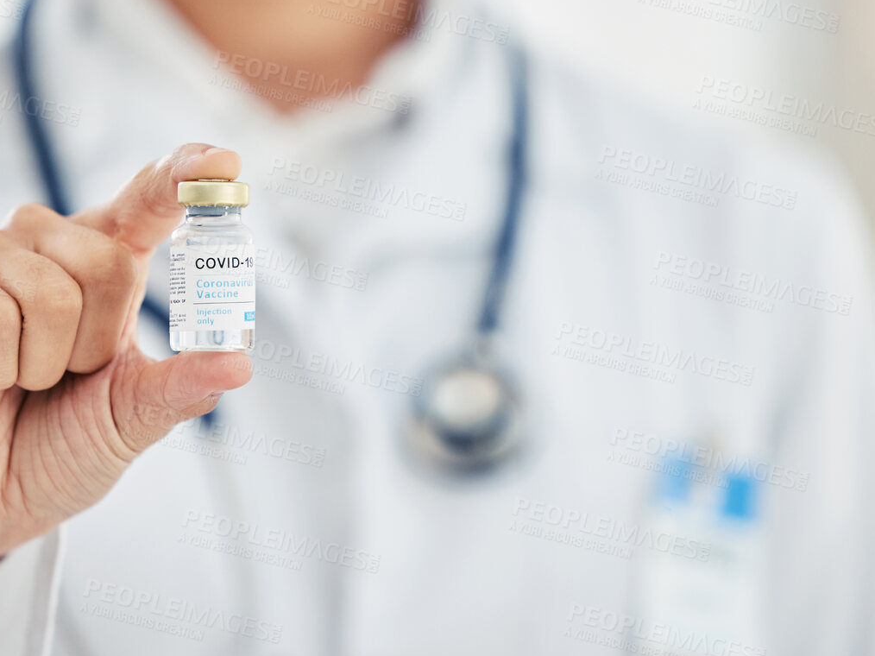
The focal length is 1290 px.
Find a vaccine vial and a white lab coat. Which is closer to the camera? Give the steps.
Vaccine vial: pixel (211, 268), depth ≈ 40.8 cm
White lab coat: pixel (305, 437), depth ≈ 56.7 cm
Comparison: 40.8 < 56.7
Answer: vaccine vial
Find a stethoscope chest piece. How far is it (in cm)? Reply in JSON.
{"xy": [468, 414], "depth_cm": 56.6}
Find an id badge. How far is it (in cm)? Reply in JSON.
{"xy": [701, 608], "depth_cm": 58.0}
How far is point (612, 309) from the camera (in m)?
0.602
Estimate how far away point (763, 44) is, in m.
0.812
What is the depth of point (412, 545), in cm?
56.1
